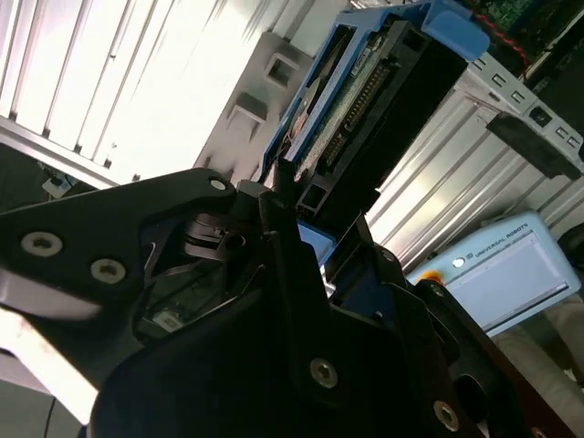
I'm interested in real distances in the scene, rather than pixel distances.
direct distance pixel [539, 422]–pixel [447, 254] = 46.7 centimeters
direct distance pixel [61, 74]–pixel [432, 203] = 51.0 centimeters
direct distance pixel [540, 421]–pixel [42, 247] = 11.7 centimeters
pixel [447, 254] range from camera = 52.1 centimeters
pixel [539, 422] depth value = 8.5 centimeters
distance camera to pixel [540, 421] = 8.5 centimeters
